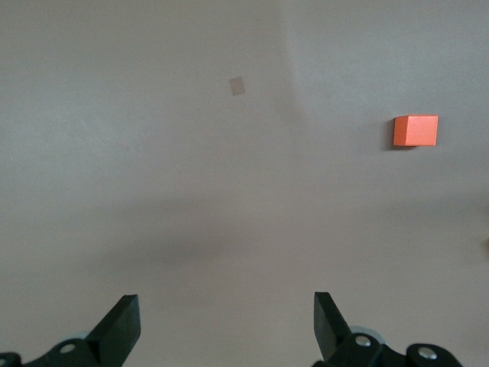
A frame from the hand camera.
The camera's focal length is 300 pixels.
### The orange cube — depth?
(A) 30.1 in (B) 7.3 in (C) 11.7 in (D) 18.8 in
D

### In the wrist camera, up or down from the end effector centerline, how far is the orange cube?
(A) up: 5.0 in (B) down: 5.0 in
A

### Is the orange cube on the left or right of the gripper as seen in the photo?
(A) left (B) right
B

